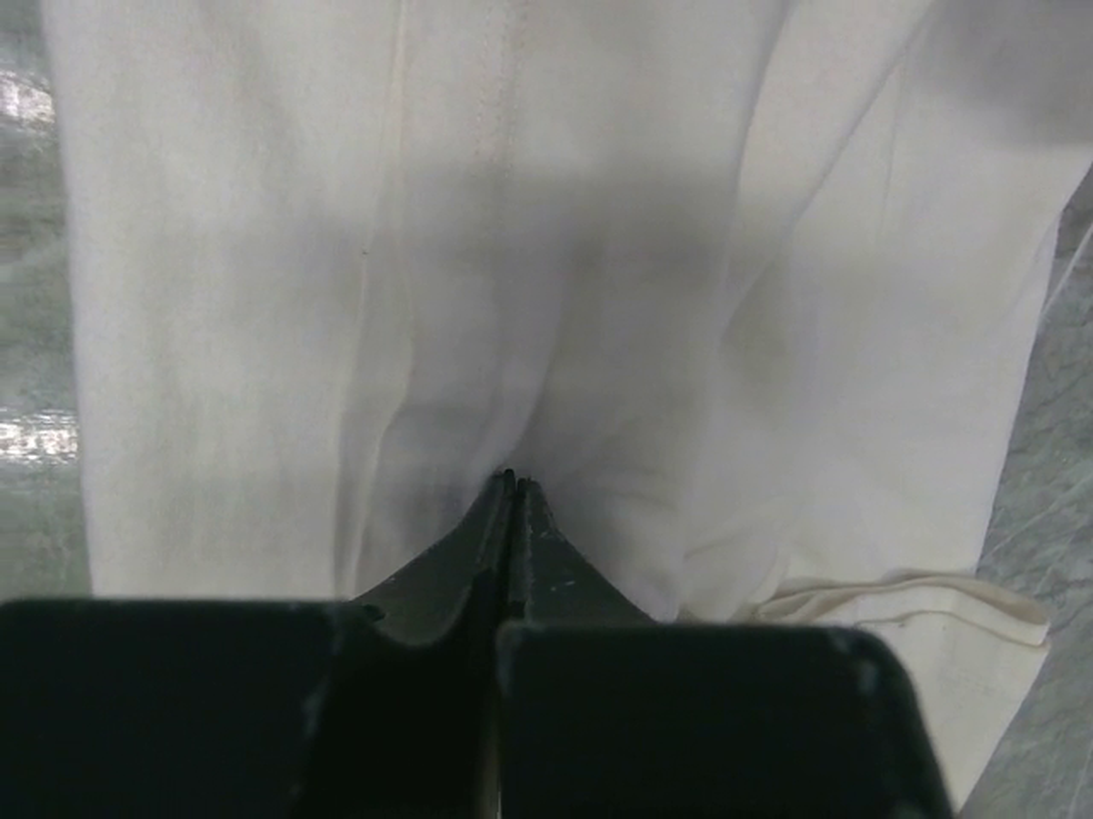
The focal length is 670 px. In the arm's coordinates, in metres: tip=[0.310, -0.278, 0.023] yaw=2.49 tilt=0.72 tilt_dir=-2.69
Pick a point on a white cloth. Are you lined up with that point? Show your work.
White cloth: at (695, 263)
Where the gripper would land, going straight down: (512, 487)
Error right in the picture ≈ 0.042 m
Error up in the picture ≈ 0.049 m
Picture right, in the arm's axes = (cos(yaw), sin(yaw)) = (cos(2.49), sin(2.49)) = (-0.795, 0.606)
Picture up, in the arm's axes = (-sin(yaw), cos(yaw)) = (-0.606, -0.795)
Move = error right × picture right + error up × picture up = 0.042 × (-0.795, 0.606) + 0.049 × (-0.606, -0.795) = (-0.063, -0.014) m
New position = tip + move = (0.310, -0.278) + (-0.063, -0.014) = (0.247, -0.292) m
Length of the move = √((-0.063)² + (-0.014)²) = 0.065 m
Lined up (within 0.02 m)? 0.065 ≥ 0.02, so no
